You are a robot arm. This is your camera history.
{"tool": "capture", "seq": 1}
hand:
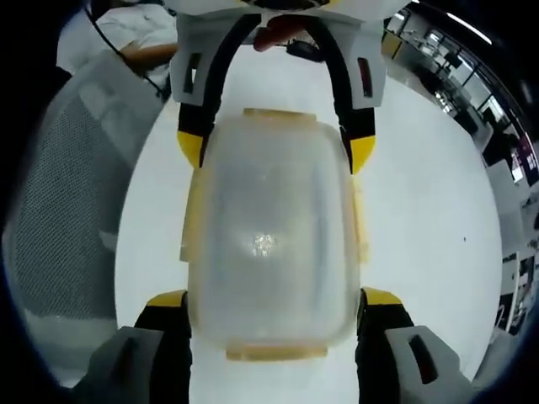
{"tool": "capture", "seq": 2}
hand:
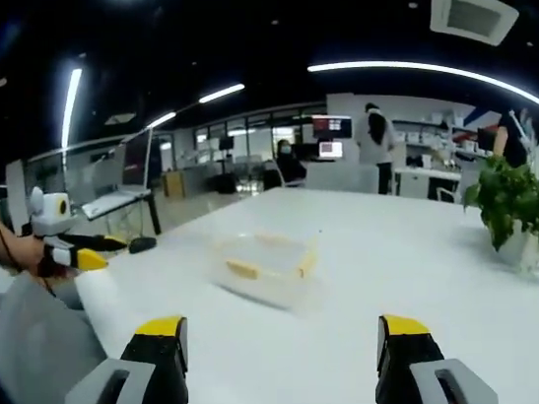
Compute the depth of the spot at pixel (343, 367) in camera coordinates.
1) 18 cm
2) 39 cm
1
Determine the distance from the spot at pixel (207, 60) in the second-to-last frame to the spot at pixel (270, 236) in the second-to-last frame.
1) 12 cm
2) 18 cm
1
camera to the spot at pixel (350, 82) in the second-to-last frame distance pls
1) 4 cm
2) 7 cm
2
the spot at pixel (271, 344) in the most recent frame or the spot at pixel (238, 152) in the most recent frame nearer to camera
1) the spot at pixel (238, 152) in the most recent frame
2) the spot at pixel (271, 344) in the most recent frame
2
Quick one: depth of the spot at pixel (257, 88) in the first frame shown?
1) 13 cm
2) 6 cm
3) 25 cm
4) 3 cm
3
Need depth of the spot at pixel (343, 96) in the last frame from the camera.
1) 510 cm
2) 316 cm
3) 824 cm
1
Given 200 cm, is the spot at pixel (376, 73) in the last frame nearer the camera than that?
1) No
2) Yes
1
